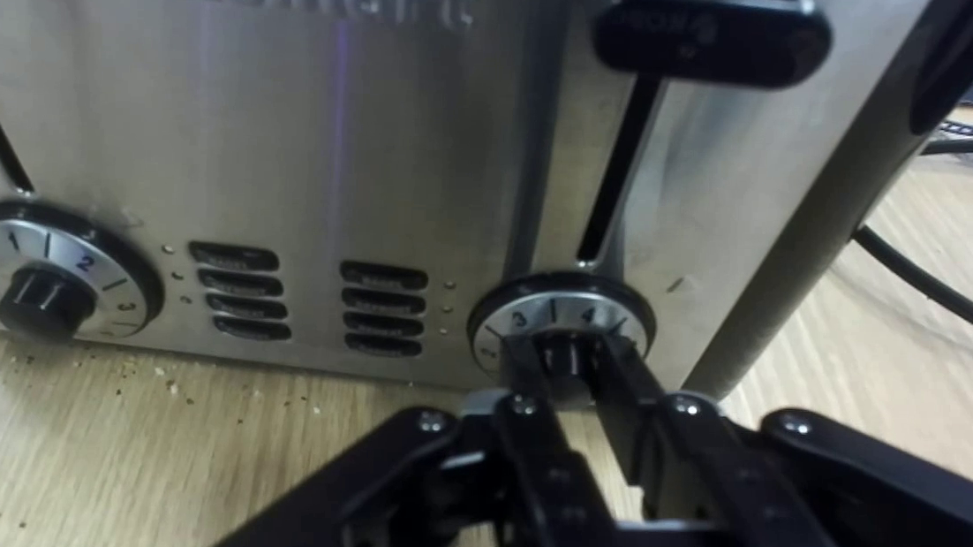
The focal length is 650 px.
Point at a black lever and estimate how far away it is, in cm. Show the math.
Position in the image: (712, 41)
Endpoints: (591, 34), (831, 46)
Span in pixels = √((831 − 591)² + (46 − 34)²) = 240 px
Real span ≈ 3.2 cm
Depth = focal length × real span ÷ span in pixels = 650 × 3.2 ÷ 240 = 8.7 cm
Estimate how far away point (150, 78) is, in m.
0.131
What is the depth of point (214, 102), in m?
0.133
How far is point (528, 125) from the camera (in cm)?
12.8
